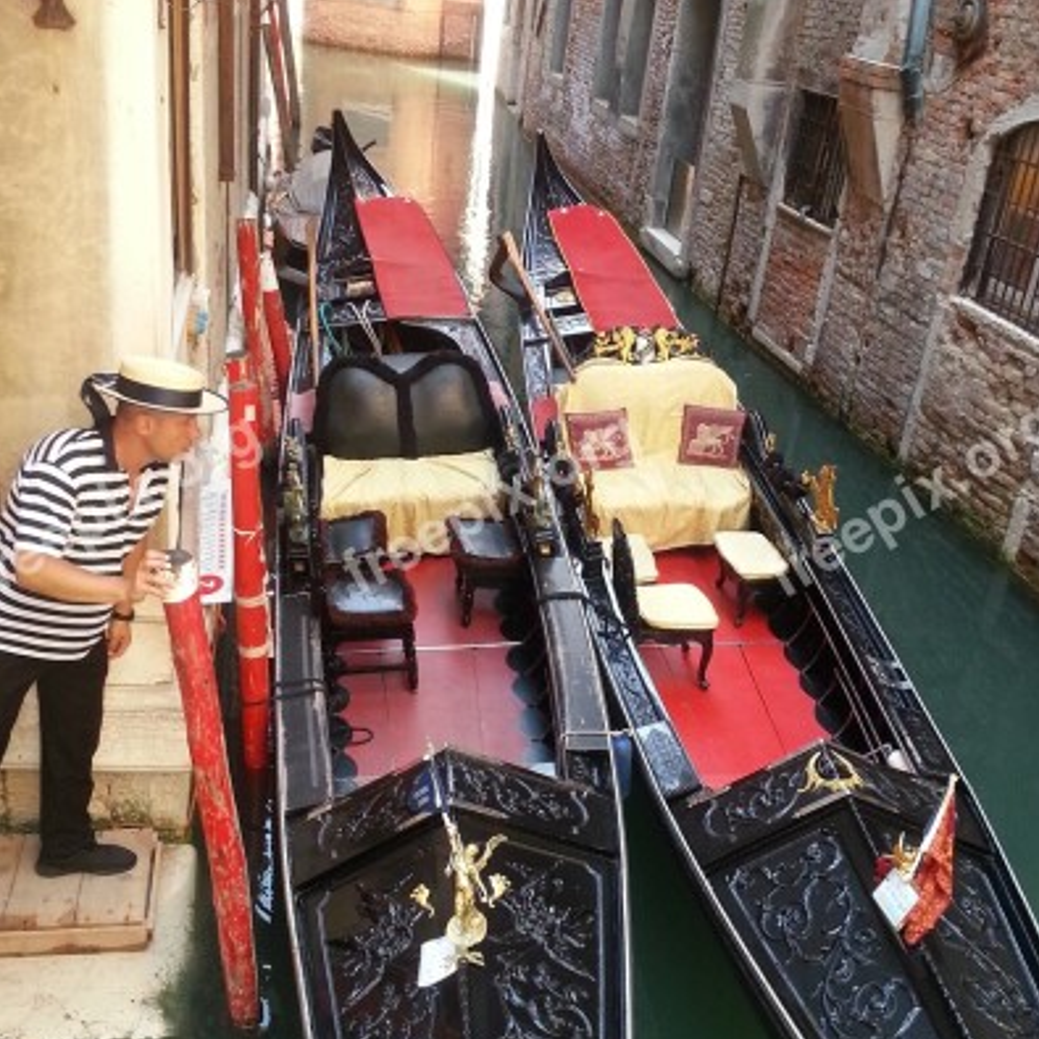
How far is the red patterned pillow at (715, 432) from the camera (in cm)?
475.0
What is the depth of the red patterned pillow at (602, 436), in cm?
464.8
